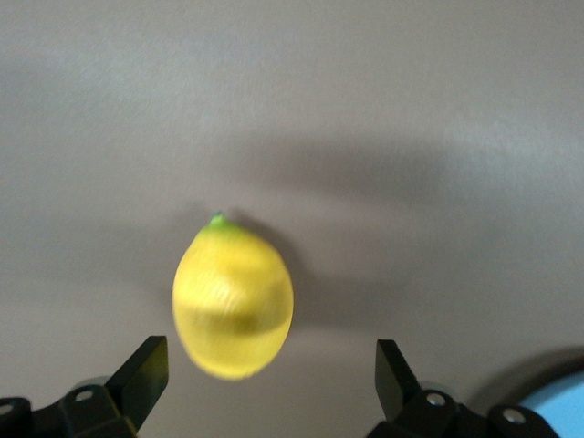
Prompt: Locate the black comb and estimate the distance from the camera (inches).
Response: I can't see the black comb here.

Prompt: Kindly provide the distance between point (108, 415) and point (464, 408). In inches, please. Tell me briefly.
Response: Estimated: 4.0 inches.

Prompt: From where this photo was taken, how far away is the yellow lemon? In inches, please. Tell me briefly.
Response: It's about 6.8 inches away.

